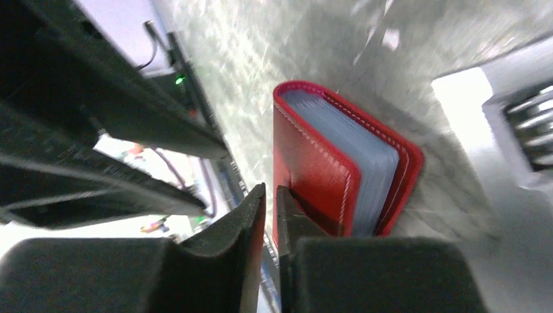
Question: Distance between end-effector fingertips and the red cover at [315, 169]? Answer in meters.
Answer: 0.044 m

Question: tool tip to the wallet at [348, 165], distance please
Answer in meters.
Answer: 0.064 m

